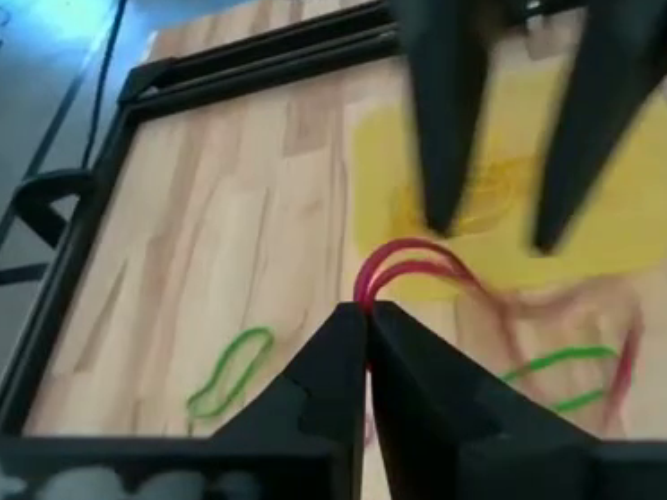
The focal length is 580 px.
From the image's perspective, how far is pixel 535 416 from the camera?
0.215 feet

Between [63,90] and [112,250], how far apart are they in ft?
8.099

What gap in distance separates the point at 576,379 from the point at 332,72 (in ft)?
1.223

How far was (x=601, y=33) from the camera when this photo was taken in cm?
10.2

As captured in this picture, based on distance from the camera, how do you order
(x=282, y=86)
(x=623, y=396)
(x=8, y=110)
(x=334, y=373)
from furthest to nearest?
(x=8, y=110) → (x=282, y=86) → (x=623, y=396) → (x=334, y=373)

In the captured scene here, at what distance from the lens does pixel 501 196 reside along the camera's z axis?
40.8cm

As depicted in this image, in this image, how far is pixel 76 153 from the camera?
7.419 feet

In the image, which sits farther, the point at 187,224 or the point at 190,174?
the point at 190,174

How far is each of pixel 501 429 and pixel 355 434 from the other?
1.5cm

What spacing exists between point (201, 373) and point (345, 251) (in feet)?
0.439

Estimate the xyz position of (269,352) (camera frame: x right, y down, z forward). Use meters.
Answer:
(-0.044, 0.070, 0.399)

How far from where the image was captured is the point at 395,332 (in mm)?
92

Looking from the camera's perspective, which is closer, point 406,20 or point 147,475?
point 147,475

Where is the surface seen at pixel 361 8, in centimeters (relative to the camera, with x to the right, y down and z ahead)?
(2.8, -24.8, 58.5)

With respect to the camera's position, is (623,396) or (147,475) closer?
(147,475)

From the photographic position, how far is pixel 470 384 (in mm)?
73

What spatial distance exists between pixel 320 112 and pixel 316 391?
489 millimetres

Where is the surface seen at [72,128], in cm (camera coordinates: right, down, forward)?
(-109.6, -51.2, 238.6)

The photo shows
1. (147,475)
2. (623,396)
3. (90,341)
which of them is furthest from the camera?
(90,341)

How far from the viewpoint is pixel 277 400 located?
6.9 centimetres

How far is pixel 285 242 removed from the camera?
0.454 metres

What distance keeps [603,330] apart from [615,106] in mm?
265

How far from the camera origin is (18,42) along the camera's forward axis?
3.158 m
